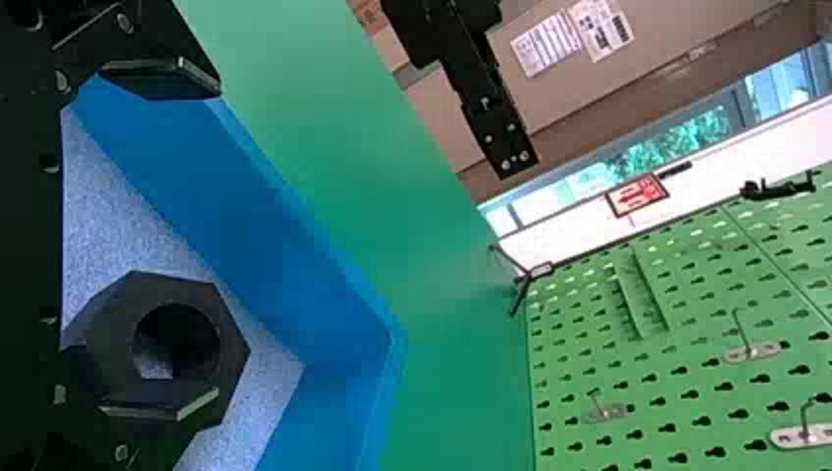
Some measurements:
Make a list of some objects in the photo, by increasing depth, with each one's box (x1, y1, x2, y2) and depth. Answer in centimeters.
1. black hexagonal nut: [61, 271, 249, 428], 26.2 cm
2. metal pegboard hook: [769, 396, 832, 449], 55.2 cm
3. metal pegboard hook: [724, 308, 783, 363], 67.8 cm
4. metal pegboard hook: [583, 389, 628, 424], 73.9 cm
5. green pegboard: [528, 173, 832, 471], 81.8 cm
6. red sign: [606, 175, 669, 218], 136.6 cm

